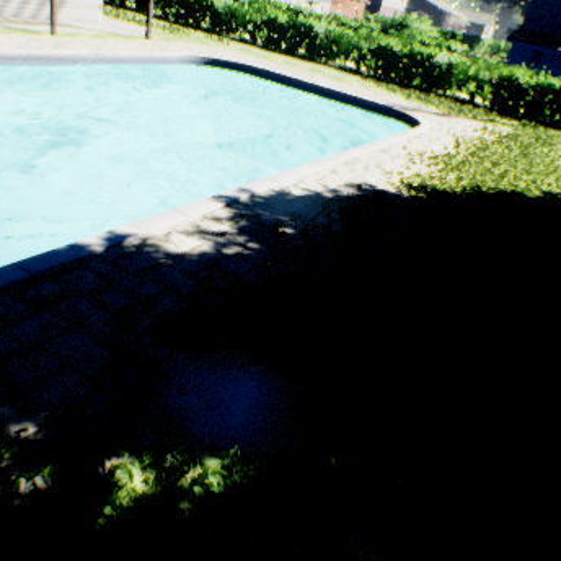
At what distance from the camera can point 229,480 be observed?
361cm

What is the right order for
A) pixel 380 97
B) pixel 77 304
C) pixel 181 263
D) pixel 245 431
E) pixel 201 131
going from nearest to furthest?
pixel 245 431 → pixel 77 304 → pixel 181 263 → pixel 380 97 → pixel 201 131

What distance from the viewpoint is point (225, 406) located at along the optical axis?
419cm

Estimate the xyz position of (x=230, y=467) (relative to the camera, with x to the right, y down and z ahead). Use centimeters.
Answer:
(-36, 131, 363)

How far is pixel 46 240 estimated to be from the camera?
34.3 ft

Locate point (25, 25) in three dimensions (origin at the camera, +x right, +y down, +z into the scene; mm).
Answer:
(-9488, -9434, 19102)

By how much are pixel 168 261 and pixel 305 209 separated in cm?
308

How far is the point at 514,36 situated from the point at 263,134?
133ft

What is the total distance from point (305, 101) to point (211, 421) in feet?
61.7

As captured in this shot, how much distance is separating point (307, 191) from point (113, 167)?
28.1ft

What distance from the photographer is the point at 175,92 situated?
20798 millimetres

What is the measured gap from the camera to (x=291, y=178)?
957 centimetres

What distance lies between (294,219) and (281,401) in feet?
13.2

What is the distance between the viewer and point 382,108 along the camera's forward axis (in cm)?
1940

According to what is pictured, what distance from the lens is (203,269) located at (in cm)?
608

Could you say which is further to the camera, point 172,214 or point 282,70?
point 282,70

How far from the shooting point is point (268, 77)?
69.8 feet

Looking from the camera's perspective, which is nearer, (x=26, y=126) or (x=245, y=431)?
(x=245, y=431)

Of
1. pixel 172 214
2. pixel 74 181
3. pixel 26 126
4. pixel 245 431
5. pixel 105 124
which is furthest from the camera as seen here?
pixel 105 124

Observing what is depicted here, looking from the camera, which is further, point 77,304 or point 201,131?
point 201,131

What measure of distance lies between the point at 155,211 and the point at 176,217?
6469 millimetres

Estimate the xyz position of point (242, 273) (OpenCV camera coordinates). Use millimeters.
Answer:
(-473, -86, 6201)

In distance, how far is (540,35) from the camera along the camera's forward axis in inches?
2069
